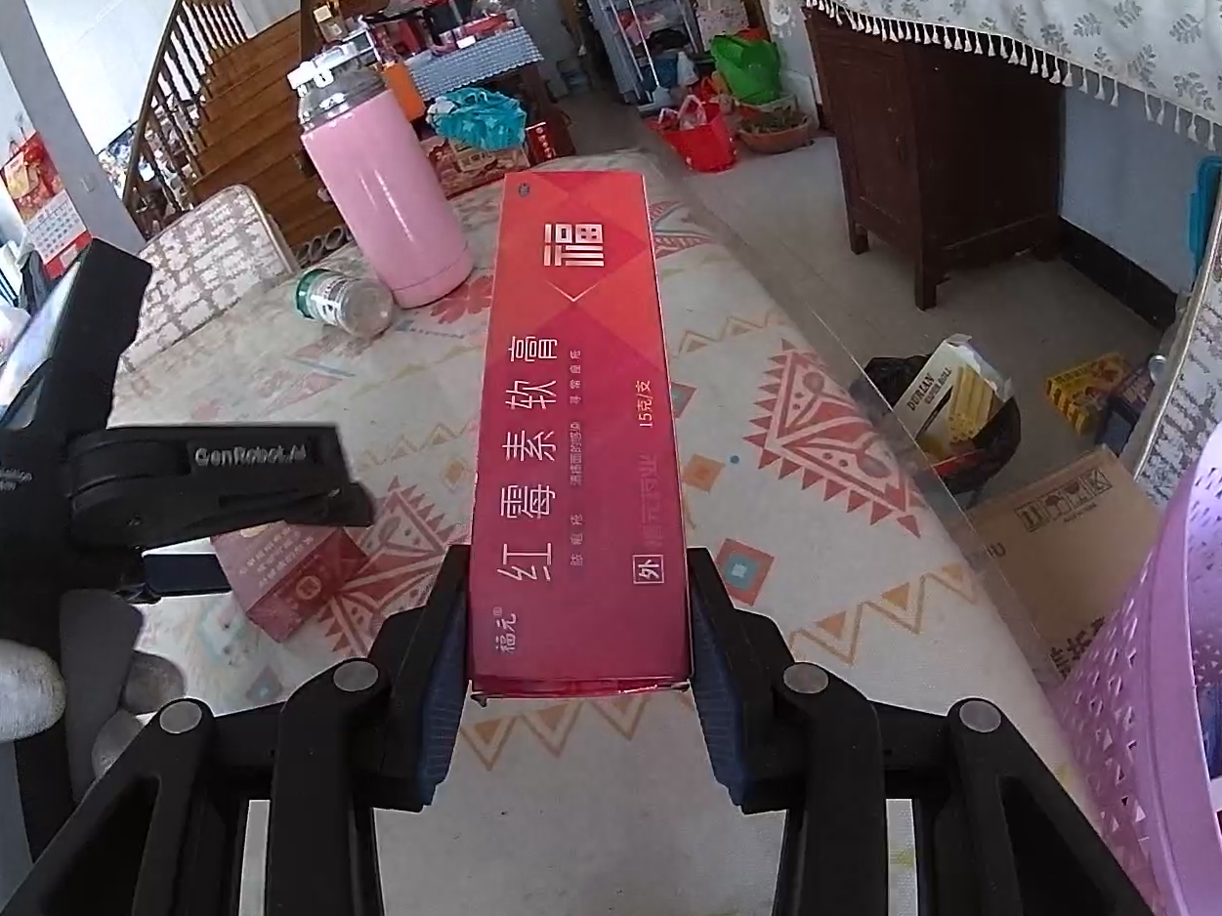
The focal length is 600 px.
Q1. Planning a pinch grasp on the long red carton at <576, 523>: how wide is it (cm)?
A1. ~3.8 cm

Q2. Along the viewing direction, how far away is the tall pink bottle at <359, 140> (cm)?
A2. ~32.5 cm

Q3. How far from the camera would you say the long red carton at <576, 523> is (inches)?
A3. ~4.3 in

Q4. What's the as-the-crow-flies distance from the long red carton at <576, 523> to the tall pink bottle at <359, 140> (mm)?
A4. ~314 mm

